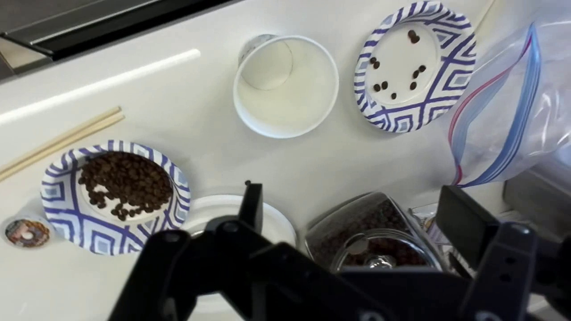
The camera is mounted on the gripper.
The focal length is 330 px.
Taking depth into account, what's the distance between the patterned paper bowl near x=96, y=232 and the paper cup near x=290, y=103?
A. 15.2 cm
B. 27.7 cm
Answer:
B.
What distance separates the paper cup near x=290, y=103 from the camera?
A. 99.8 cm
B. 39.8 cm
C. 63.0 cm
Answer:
B.
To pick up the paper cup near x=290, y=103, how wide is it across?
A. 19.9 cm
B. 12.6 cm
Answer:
B.
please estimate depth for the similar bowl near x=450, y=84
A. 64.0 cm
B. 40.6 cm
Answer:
B.
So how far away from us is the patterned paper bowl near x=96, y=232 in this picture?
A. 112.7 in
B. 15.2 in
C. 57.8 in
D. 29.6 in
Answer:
B.
